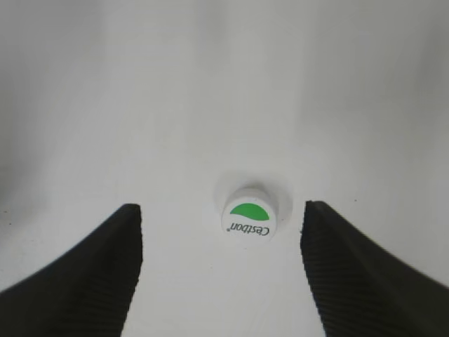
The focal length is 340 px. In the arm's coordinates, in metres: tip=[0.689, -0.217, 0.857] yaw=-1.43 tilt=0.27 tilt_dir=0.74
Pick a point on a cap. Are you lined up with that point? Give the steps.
Cap: at (249, 218)
Spot straight below the gripper: (239, 176)
Error right in the picture ≈ 0.007 m
Error up in the picture ≈ -0.021 m
Picture right, in the arm's axes = (cos(yaw), sin(yaw)) = (cos(-1.43), sin(-1.43)) = (0.140, -0.990)
Picture up, in the arm's axes = (-sin(yaw), cos(yaw)) = (0.990, 0.140)
Move = error right × picture right + error up × picture up = 0.007 × (0.140, -0.990) + (-0.021) × (0.990, 0.140) = (-0.020, -0.010) m
New position = tip + move = (0.689, -0.217) + (-0.020, -0.010) = (0.669, -0.227) m
Length of the move = √((-0.020)² + (-0.010)²) = 0.022 m
Lined up (within 0.02 m)? 0.022 ≥ 0.02, so no
